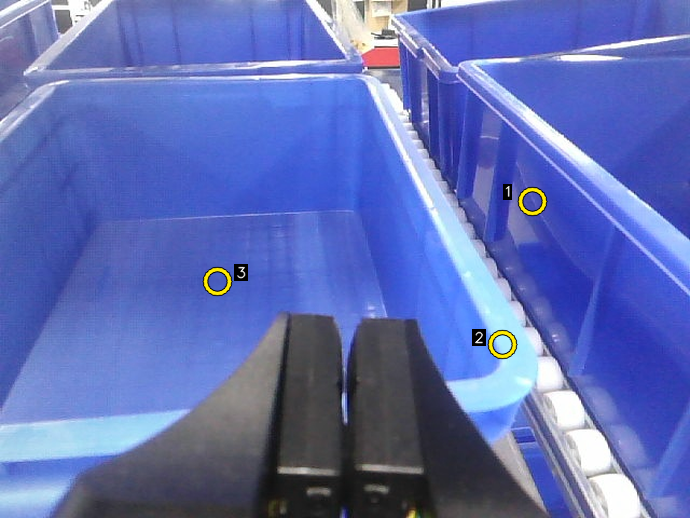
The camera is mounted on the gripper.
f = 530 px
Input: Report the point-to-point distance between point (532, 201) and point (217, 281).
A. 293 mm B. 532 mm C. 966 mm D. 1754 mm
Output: A
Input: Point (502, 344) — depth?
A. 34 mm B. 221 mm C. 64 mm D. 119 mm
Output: B
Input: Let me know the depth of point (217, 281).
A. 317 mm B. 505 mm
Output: B
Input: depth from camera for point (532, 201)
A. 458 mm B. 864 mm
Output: A
